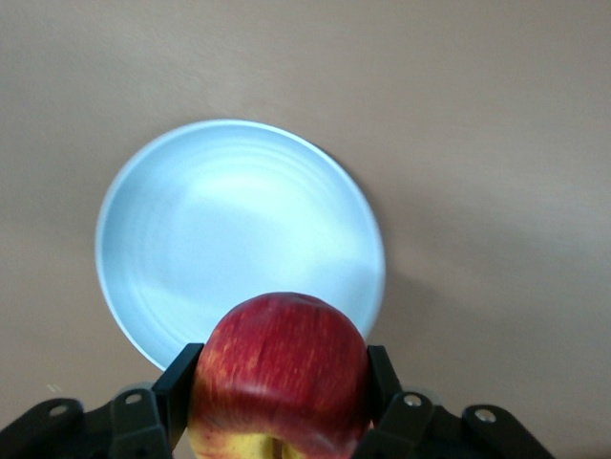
[INFO] the spot at pixel x=101, y=126 z distance from camera: 264 mm.
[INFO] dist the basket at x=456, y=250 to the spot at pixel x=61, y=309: Not in this picture.
[INFO] line length the blue plate at x=229, y=229 to the spot at pixel x=210, y=288: 48 mm.
[INFO] 3D distance between the spot at pixel x=52, y=245 and the spot at pixel x=581, y=335: 411 mm.
[INFO] apple (x, y): x=280, y=373
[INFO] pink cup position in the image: Pink cup not visible.
